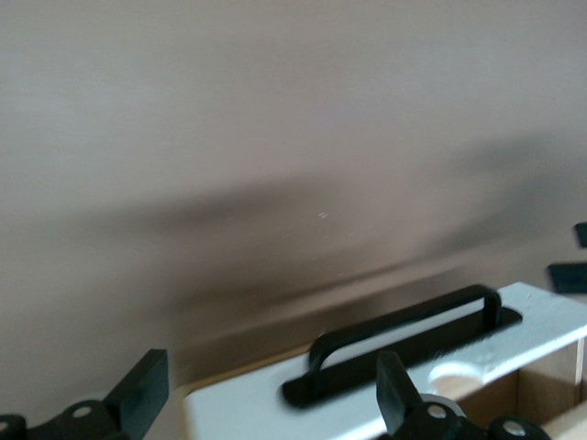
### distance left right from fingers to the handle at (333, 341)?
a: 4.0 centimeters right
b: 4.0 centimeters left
a

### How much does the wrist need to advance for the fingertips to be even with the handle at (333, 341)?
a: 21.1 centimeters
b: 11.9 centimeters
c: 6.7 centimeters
b

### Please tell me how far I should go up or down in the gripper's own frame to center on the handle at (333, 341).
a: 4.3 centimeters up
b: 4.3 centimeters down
b

